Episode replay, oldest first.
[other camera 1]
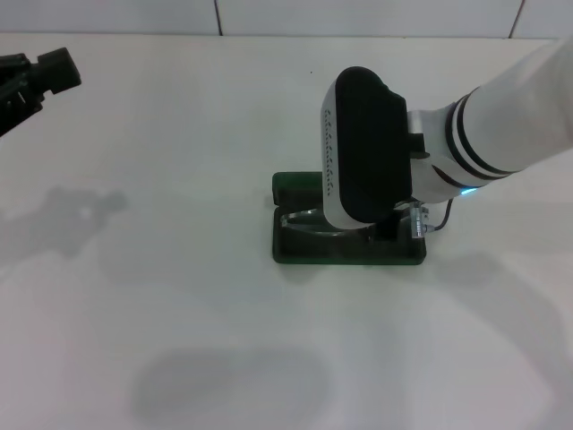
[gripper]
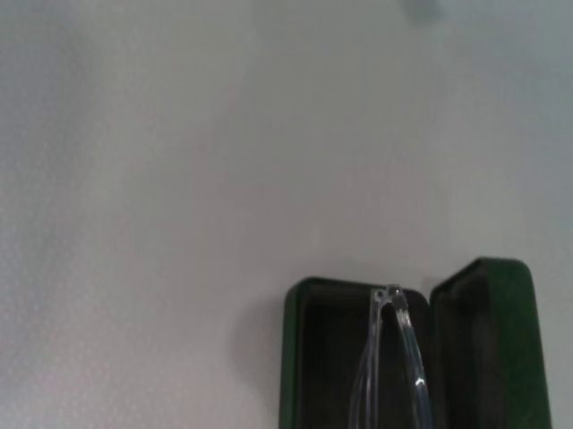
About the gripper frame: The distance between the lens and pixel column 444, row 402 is 22cm.
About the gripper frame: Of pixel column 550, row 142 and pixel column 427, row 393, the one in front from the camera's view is pixel column 427, row 393.
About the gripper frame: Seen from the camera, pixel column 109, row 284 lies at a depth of 20cm.
